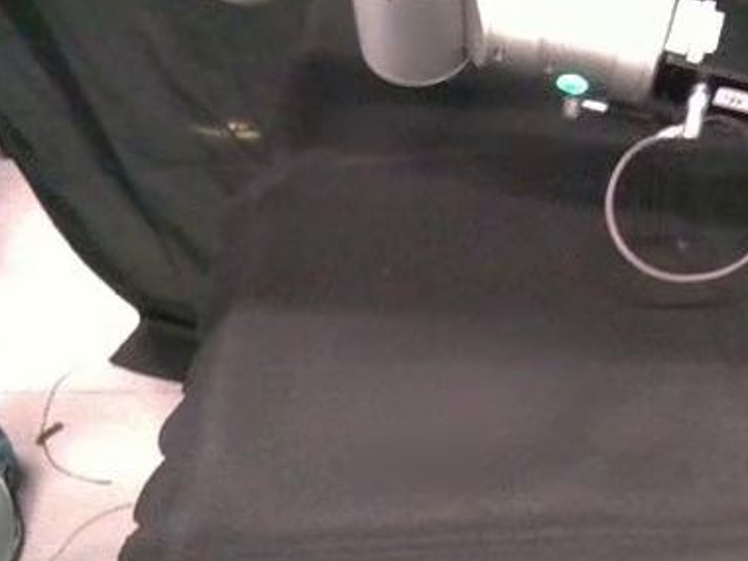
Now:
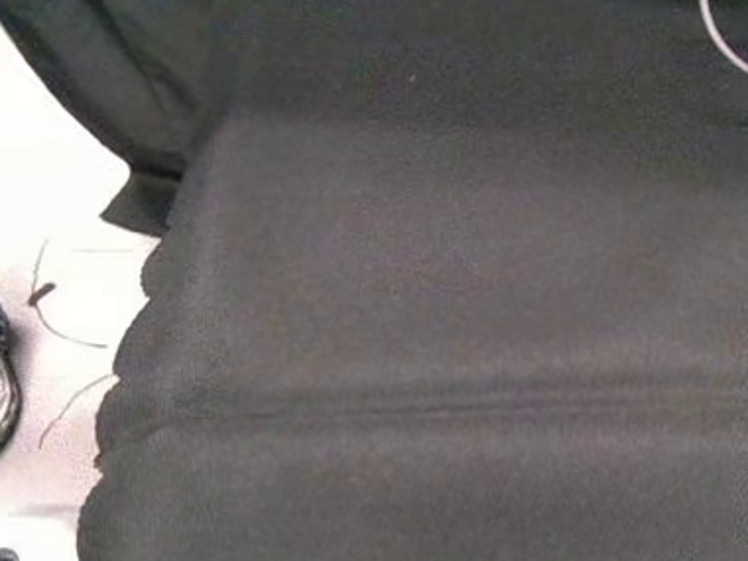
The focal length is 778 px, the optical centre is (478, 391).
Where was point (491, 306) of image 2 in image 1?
[444, 462]
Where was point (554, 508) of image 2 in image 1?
out of view
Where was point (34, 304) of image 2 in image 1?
[42, 443]
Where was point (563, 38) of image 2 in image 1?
[509, 238]
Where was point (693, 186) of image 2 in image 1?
[612, 359]
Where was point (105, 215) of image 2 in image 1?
[113, 359]
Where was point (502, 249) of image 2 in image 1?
[455, 414]
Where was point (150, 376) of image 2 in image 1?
[165, 524]
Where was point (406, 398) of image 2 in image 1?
[373, 540]
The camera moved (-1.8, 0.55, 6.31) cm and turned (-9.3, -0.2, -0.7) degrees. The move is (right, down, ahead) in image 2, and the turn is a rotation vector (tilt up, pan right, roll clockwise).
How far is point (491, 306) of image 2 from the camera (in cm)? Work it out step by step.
Same point in image 1: (444, 462)
Lens distortion: small
With the camera's turn undone = (444, 462) rotated by (9.3, 0.2, 0.7) degrees = (447, 335)
Parallax in x = 447 - 491 = -44 px
Pixels from centre = 447 - 478 = -31 px
Depth = (focal length × move right - pixels from centre × move ahead) / parallax = (778 × (-1.8) - (-31) × 6.31) / (-44) = (-1400.4 - (-195.61)) / (-44) = -1204.79 / (-44) = 27.4 cm
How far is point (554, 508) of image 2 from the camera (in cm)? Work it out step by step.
Same point in image 1: out of view, so can't triangulate
Depth by eye ≈ 23.5 cm
